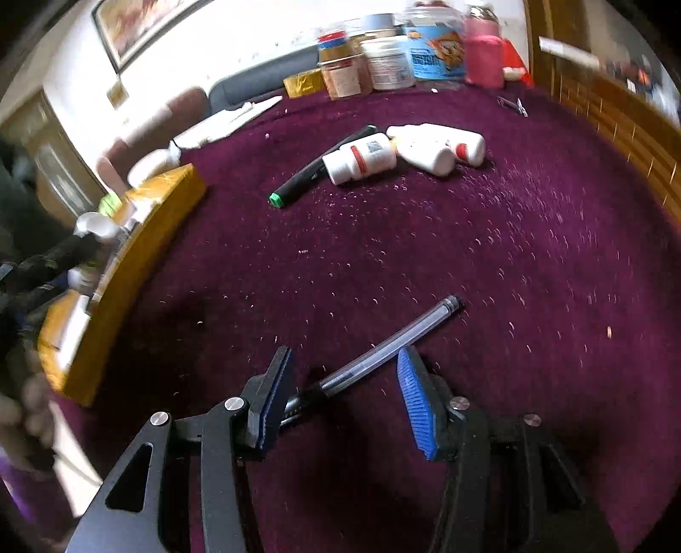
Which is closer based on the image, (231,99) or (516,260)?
(516,260)

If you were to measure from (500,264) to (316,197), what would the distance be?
0.159 metres

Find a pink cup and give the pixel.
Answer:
(483, 59)

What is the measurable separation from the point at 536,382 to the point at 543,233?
0.350ft

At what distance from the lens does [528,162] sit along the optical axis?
0.185 m

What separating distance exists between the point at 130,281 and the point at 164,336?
3.59 inches

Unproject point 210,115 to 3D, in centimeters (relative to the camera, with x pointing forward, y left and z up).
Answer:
(129.8, 88.0, 115.7)

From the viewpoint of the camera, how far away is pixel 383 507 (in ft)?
0.284

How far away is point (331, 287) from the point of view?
162mm

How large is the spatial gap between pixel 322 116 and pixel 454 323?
0.371 metres

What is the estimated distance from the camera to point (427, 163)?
184mm

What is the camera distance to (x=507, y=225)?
0.154 meters

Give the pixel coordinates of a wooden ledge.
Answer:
[616, 123]

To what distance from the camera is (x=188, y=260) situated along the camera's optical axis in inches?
8.78

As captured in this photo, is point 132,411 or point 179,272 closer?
point 132,411

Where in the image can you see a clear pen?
[392,345]

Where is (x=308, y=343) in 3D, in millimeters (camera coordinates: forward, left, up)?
(145, 19, -31)

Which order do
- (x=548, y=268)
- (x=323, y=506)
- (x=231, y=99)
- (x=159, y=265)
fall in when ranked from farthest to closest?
(x=231, y=99) > (x=159, y=265) > (x=548, y=268) > (x=323, y=506)

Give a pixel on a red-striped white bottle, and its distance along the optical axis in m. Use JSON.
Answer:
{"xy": [362, 159], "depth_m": 0.191}

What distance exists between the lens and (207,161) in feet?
1.254

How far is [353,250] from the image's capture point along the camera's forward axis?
174 mm
